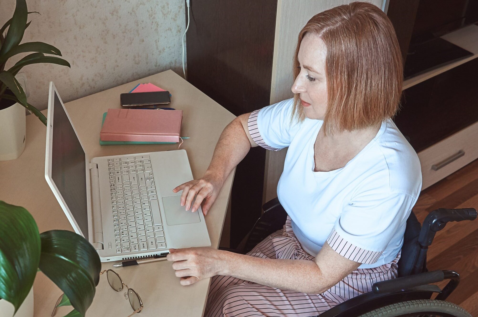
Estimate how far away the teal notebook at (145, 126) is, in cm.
133.9
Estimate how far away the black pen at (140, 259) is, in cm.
99.0
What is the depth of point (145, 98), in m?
1.512
